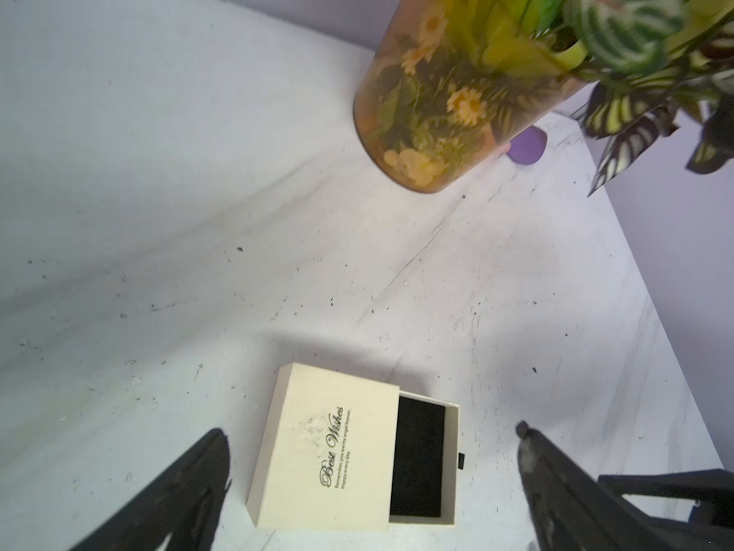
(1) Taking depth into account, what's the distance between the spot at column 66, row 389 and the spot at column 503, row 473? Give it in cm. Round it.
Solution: 33
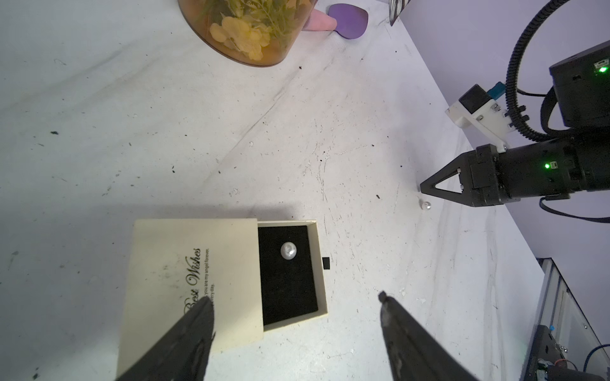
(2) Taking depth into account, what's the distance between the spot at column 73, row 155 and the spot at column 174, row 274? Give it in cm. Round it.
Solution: 12
